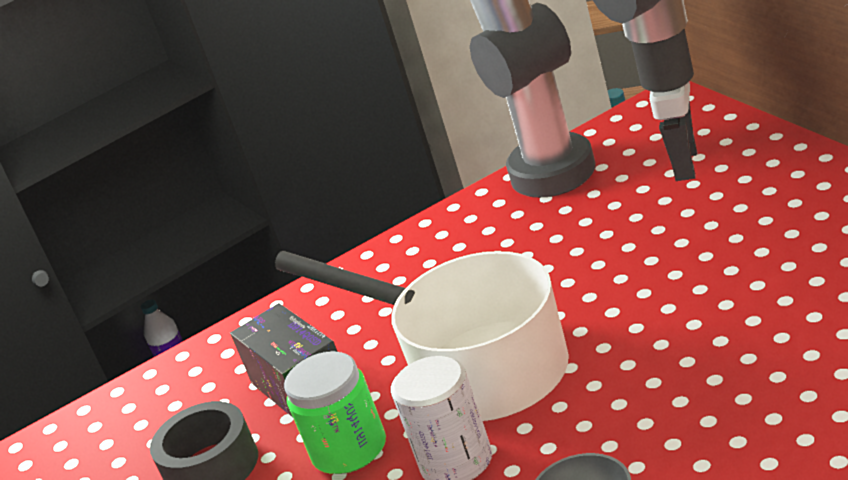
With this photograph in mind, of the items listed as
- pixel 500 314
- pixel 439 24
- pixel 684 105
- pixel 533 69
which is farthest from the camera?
pixel 439 24

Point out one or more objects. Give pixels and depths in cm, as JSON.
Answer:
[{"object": "jar", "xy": [334, 413], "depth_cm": 145.1}, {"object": "can", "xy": [442, 419], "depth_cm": 138.8}]

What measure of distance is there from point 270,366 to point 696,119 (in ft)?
2.226

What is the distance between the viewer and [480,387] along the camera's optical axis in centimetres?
148.2

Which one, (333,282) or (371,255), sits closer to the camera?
(333,282)

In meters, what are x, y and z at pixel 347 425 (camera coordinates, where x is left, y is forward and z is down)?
(0.076, 1.462, 0.184)

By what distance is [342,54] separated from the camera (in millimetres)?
2419

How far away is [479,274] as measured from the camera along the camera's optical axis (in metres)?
1.606

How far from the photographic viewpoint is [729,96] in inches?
75.72

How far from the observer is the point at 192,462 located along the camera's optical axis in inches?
59.15

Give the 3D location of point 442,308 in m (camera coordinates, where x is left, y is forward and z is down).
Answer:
(-0.020, 1.614, 0.075)

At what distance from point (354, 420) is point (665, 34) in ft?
1.637

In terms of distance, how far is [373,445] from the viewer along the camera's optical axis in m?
1.491

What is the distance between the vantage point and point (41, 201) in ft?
8.857

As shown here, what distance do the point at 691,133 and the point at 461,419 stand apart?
43.7 cm

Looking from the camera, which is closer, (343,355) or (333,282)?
(343,355)

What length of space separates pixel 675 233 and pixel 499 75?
284mm

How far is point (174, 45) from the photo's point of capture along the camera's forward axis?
2.680 metres
